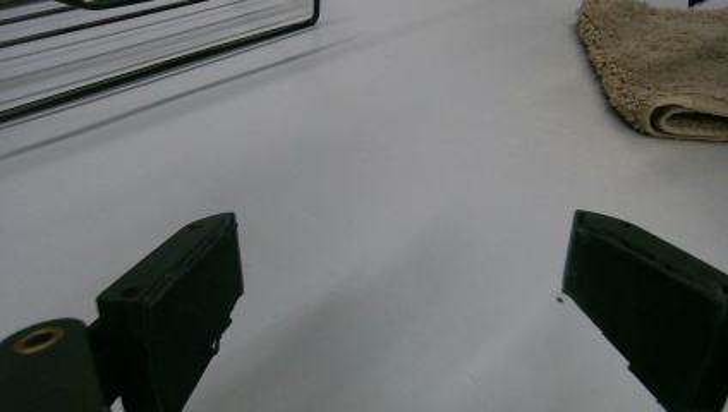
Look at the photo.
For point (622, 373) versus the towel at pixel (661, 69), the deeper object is the towel at pixel (661, 69).
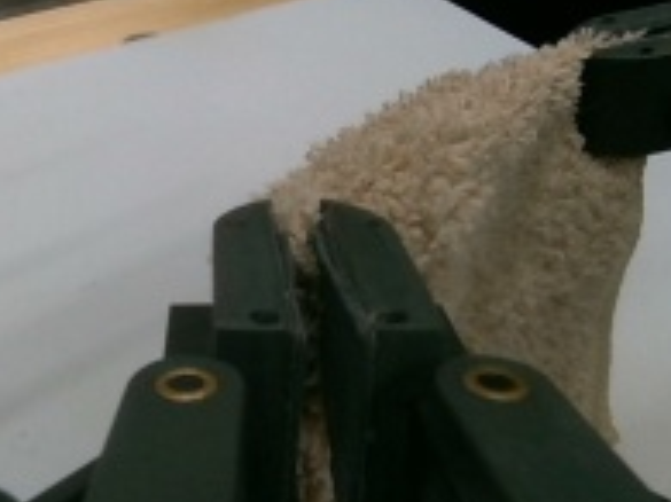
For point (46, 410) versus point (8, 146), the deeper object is point (8, 146).
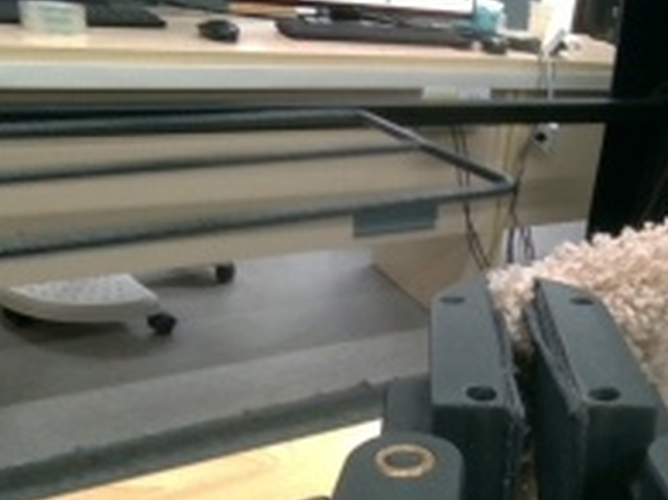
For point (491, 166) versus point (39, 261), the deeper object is point (491, 166).
